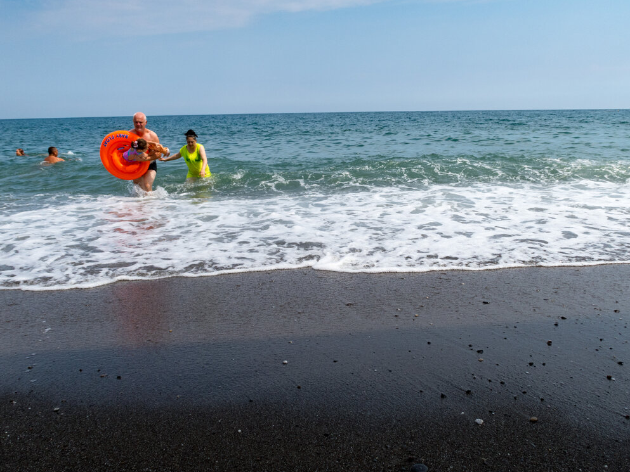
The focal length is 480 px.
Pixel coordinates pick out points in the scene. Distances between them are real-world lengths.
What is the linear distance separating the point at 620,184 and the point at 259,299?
8.44 meters

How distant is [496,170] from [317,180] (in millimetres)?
4242

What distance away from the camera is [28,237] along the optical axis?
19.5 feet

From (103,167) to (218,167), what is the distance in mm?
3082

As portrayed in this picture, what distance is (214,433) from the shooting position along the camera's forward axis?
2.15 metres

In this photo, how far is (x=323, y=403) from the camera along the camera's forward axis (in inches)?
92.3

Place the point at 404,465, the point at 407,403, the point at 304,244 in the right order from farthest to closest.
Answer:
the point at 304,244 → the point at 407,403 → the point at 404,465

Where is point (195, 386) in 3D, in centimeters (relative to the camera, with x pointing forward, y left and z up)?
(254, 62, -79)

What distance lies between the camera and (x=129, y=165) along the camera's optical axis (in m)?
8.96

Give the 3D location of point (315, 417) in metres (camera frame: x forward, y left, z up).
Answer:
(2.23, 0.00, -0.85)

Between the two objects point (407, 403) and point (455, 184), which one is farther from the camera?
point (455, 184)

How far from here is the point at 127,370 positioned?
2739mm

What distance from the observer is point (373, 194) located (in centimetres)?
858

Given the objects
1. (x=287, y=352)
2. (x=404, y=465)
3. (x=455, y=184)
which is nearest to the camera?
(x=404, y=465)

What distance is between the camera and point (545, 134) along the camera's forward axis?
21146 millimetres

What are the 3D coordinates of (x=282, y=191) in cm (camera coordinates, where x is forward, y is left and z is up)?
(945, 64, 87)

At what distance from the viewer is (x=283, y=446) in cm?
203

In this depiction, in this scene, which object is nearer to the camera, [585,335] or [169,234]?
[585,335]

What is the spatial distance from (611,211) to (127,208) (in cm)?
739

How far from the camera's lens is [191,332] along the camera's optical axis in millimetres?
3194

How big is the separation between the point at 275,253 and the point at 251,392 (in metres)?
2.57

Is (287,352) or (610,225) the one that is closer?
(287,352)

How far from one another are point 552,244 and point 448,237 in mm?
1087
